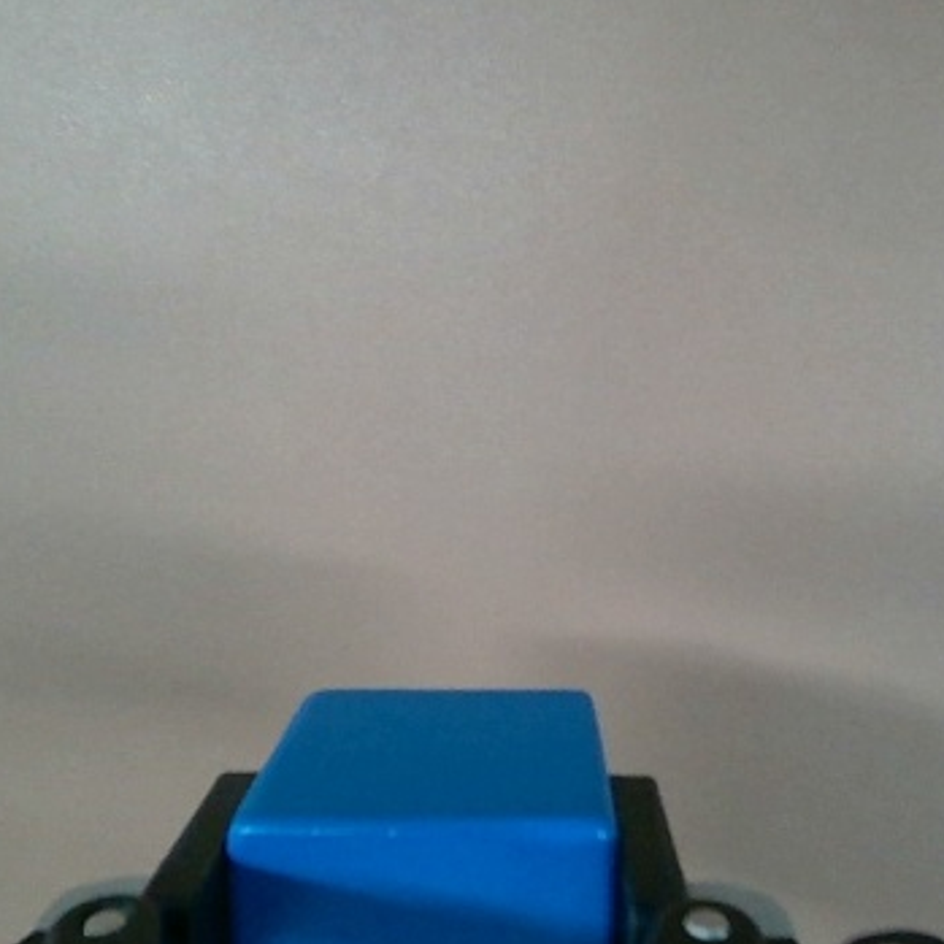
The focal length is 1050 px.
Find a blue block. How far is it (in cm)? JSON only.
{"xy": [417, 834], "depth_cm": 12.3}
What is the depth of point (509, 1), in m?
0.26
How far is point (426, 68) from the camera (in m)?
0.27
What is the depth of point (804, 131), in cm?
25.9
